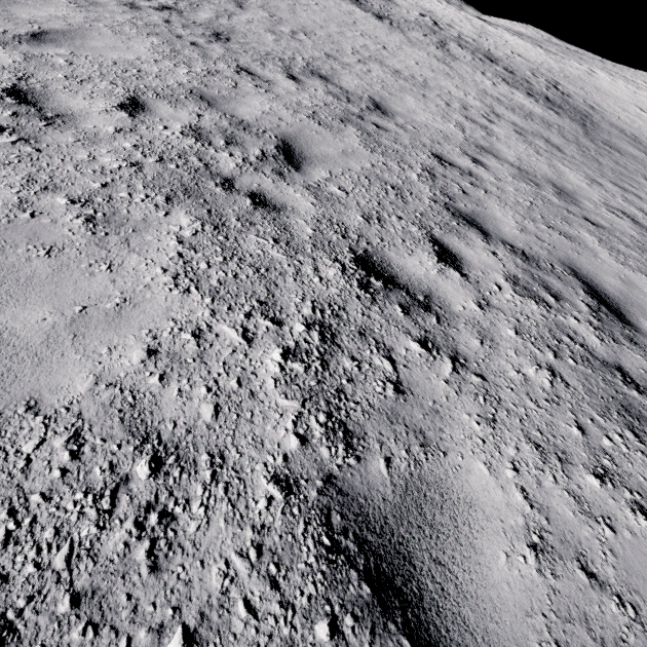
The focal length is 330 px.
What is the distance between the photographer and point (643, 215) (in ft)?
23.2

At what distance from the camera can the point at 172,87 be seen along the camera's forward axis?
4.74 m

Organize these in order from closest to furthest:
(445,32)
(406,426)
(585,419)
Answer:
(406,426) < (585,419) < (445,32)

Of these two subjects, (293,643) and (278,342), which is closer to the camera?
(293,643)

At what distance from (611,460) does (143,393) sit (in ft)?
9.51

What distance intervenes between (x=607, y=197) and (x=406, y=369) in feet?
26.8

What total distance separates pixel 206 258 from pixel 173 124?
8.36 feet

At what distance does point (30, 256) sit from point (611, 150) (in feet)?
51.6

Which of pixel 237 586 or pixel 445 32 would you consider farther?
pixel 445 32

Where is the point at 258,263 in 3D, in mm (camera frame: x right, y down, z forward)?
(-516, -473, 2603)

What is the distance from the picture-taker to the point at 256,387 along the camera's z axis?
1847mm

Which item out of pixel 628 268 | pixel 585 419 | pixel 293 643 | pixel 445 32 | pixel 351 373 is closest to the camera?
pixel 293 643

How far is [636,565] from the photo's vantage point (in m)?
1.71

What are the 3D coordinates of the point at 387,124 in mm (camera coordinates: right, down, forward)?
(1252, -3869, 6417)

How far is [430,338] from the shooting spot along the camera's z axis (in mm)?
2532

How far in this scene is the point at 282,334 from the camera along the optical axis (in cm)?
217

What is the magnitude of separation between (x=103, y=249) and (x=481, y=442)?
2.78m

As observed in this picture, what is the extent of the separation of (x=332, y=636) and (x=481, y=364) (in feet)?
6.27

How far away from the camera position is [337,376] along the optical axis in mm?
2049

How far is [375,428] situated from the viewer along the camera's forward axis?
73.5 inches

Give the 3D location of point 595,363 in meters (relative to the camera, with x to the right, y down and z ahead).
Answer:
(2.39, 0.35, 2.88)

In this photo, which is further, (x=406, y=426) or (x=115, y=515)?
(x=406, y=426)

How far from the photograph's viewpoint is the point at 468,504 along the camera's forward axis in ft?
5.58
